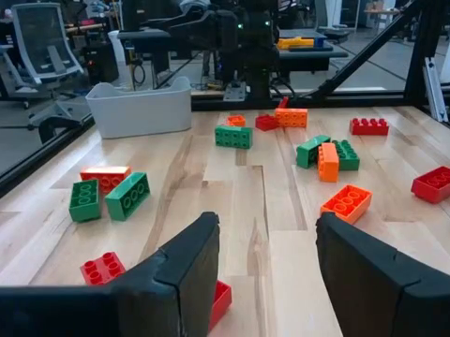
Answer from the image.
Suppose the small green block @ x=84, y=201 and the red block @ x=437, y=185 trade spots. Would the small green block @ x=84, y=201 then be the one farther right in the image?
Options: no | yes
yes
Hauling the small green block @ x=84, y=201 over to the red block @ x=437, y=185, which side of the small green block @ x=84, y=201 is the leading side, left or right?
Options: right | left
right
